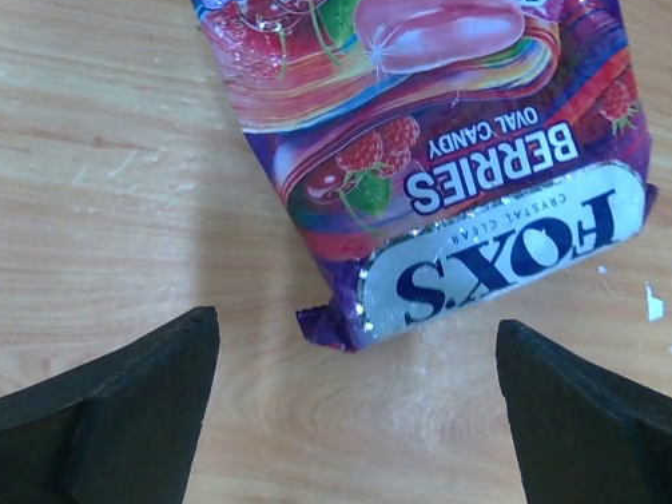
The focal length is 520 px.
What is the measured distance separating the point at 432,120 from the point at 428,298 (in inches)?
1.98

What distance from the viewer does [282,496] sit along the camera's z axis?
0.203 metres

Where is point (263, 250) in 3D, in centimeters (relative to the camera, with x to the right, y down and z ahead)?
(-2.6, 0.0, 19.0)

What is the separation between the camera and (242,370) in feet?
0.640

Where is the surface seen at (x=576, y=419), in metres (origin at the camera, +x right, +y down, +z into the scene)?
(0.045, 0.031, 0.094)

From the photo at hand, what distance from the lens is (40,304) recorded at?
187 mm

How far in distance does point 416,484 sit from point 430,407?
33 millimetres

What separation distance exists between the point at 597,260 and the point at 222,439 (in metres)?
0.161

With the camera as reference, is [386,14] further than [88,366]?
Yes

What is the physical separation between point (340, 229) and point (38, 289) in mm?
115

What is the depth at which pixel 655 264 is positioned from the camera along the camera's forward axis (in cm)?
20.1

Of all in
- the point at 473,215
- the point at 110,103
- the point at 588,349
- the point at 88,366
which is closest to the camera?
the point at 88,366

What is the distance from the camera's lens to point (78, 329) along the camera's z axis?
0.189 metres

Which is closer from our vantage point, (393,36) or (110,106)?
(393,36)

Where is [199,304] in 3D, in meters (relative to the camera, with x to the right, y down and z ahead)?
(-0.049, 0.019, 0.191)

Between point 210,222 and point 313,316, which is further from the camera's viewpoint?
point 210,222

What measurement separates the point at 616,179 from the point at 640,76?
70mm

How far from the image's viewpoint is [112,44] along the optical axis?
0.584 feet

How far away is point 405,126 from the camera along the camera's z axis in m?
0.146

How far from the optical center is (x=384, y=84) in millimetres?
147

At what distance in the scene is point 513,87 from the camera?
147 mm

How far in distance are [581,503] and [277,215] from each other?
13.1 cm

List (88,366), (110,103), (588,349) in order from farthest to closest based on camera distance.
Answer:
(588,349), (110,103), (88,366)
